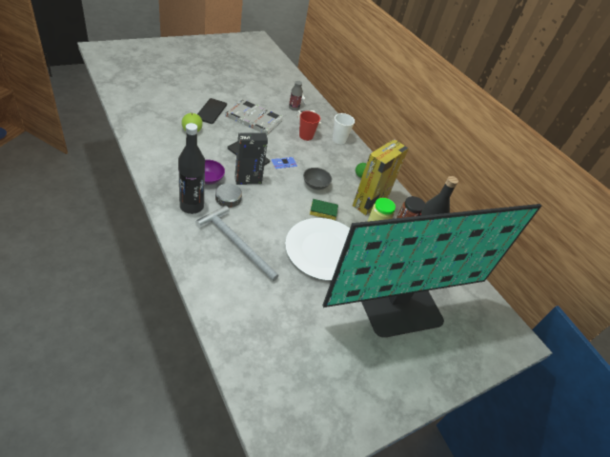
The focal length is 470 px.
Checking: how far is the sponge at x=324, y=209 from my camera right now?
A. 5.0 feet
B. 7.2 feet
C. 3.5 feet
D. 2.5 feet
A.
Please verify whether the lens is less than 6.1 feet from the spot at pixel x=356, y=424.
A. Yes
B. No
A.
More than 3 feet between the camera and the bottle at x=295, y=96?
A. No
B. Yes
B.
Work out whether the cup at x=308, y=125 or the spot at pixel x=364, y=331 is the more distant one.
A. the cup at x=308, y=125
B. the spot at pixel x=364, y=331
A.
Estimate the distance between the camera and the book at x=254, y=116.
A. 8.7 feet
B. 6.0 feet
B.
